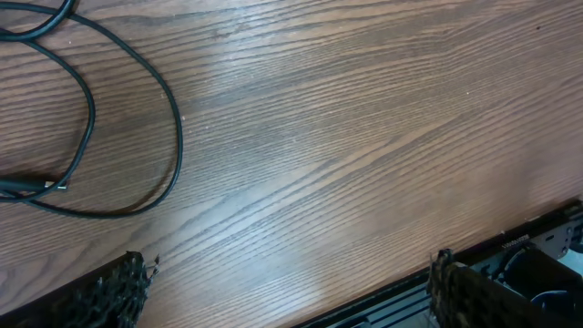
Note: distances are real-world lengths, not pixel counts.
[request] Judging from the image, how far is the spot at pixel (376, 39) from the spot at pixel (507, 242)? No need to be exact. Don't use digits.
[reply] Thirteen inches.
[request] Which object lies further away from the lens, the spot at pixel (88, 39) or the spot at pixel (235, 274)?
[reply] The spot at pixel (235, 274).
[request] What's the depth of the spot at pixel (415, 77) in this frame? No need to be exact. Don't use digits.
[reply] Eleven inches.
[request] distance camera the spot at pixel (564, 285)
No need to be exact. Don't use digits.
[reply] Twelve inches.
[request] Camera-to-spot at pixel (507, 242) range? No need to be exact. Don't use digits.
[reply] Sixteen inches.
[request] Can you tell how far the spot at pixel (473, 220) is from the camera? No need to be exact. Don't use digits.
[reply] Sixteen inches.
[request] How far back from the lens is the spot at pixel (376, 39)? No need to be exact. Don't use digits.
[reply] Ten inches.
